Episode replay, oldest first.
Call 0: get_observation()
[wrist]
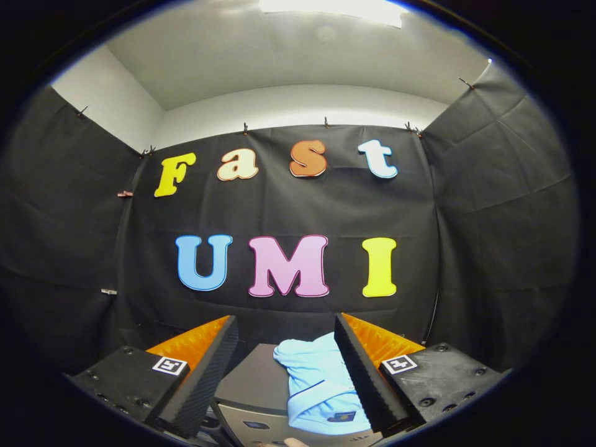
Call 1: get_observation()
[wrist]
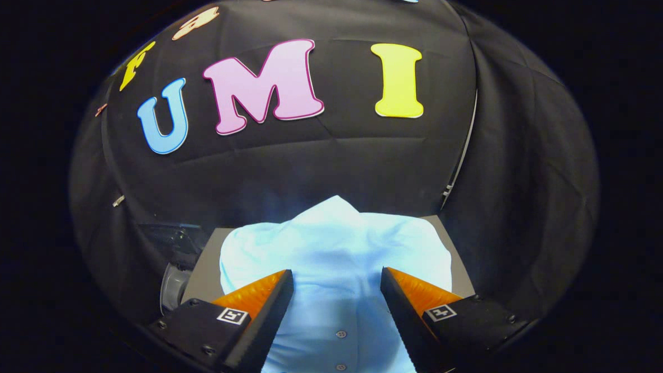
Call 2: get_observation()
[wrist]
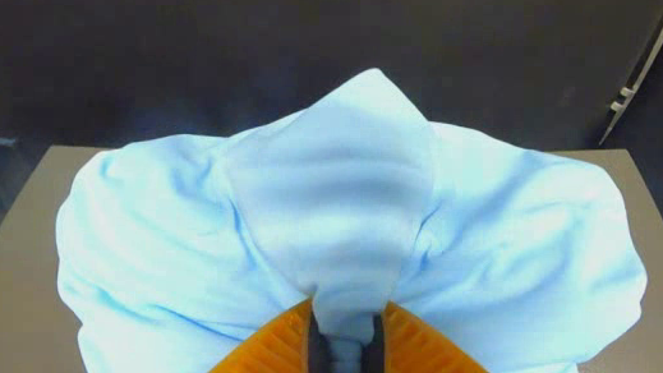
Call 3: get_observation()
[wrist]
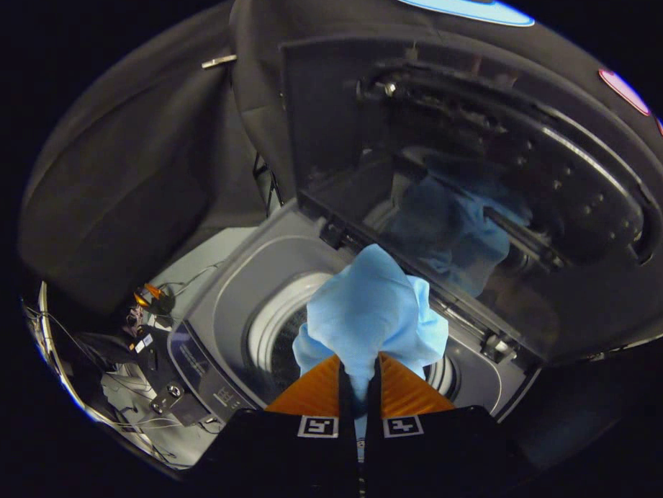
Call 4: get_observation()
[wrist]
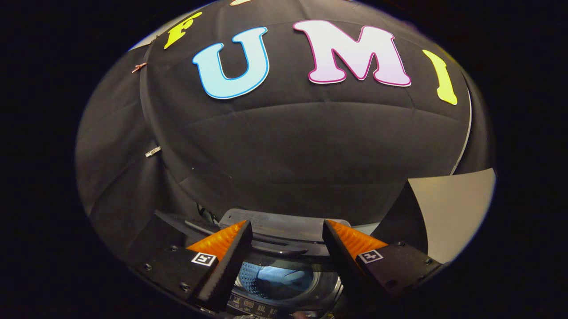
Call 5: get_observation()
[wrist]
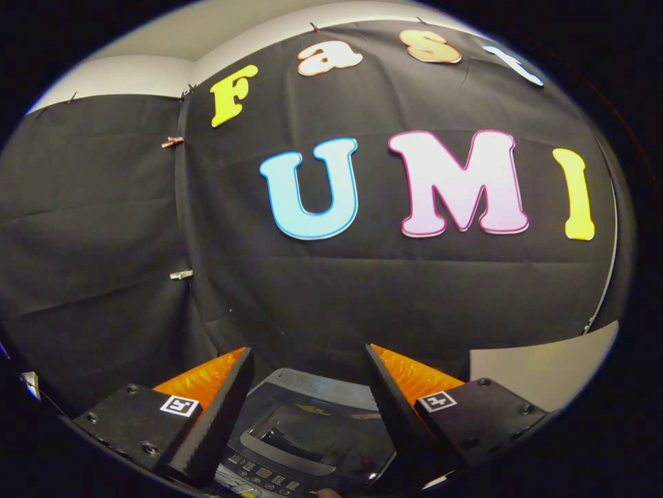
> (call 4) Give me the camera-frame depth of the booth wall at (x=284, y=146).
52.7 cm.
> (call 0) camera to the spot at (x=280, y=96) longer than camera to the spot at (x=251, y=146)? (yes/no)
Yes.
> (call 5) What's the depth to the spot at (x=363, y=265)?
62.8 cm.
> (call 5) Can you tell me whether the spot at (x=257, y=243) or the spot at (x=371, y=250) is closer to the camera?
The spot at (x=371, y=250).
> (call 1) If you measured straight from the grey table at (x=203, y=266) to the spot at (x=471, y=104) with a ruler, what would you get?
87.0 cm.
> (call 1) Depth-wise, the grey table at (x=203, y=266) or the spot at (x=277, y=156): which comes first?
The grey table at (x=203, y=266).
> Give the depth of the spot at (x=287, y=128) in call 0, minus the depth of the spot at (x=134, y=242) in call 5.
45.9 cm.
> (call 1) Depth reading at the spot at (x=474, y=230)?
53.6 cm.
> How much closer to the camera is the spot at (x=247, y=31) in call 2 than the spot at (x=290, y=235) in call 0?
39.2 cm.
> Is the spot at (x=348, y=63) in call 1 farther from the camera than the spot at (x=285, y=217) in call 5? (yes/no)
No.
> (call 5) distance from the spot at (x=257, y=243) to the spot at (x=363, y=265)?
38.7 cm.
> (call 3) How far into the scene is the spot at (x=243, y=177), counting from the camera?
98.0 cm.
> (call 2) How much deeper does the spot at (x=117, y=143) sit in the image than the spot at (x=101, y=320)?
57.2 cm.
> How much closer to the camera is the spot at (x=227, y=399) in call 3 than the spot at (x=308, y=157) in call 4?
36.0 cm.
